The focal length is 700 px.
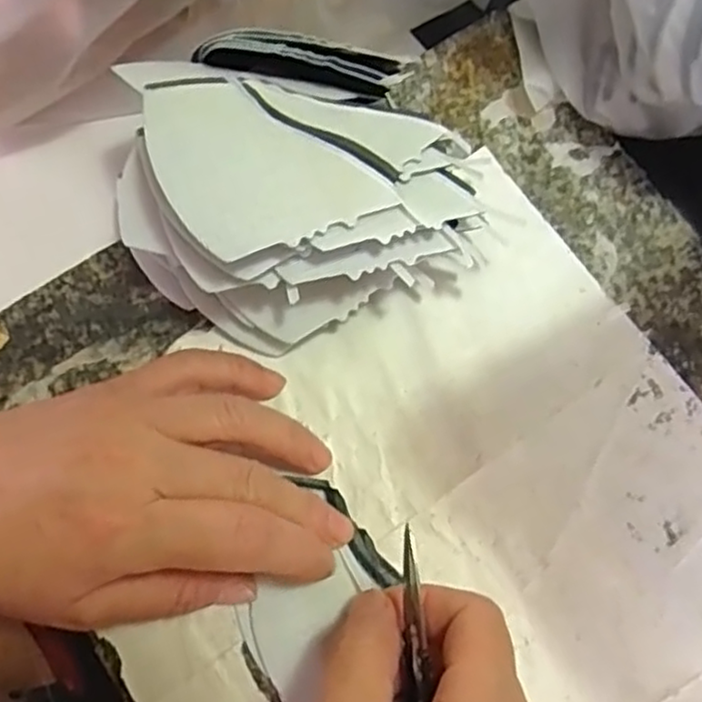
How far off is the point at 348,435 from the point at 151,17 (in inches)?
8.12

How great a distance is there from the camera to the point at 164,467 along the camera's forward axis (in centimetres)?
23.3

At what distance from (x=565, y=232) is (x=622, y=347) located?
0.182 ft

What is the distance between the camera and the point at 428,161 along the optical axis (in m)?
0.268

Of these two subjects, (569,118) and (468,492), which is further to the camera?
(569,118)

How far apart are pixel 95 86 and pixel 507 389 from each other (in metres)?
0.243

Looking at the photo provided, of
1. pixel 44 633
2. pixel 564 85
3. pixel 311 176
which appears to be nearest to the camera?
pixel 311 176

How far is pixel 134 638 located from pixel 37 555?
70mm

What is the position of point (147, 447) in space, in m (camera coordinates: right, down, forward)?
(-0.069, 0.033, 0.236)

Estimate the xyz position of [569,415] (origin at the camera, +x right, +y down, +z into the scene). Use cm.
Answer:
(8.9, 2.6, 28.4)

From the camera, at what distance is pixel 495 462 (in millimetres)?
281

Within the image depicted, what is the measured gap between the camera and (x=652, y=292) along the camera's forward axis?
0.295 m

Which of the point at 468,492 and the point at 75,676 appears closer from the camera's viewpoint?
the point at 468,492

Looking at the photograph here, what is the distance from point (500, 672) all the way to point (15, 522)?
0.159m

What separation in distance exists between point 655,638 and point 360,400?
0.475 ft

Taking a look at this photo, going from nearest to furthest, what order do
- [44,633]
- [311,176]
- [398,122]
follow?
[311,176] < [398,122] < [44,633]

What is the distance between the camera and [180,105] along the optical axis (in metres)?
0.254

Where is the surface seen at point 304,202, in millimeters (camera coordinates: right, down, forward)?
(-16, -52, 244)

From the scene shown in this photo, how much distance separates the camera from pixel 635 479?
0.911 feet

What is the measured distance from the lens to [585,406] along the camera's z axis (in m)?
0.285

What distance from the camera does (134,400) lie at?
0.254 metres

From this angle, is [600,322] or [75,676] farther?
[75,676]

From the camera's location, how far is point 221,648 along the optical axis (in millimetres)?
270
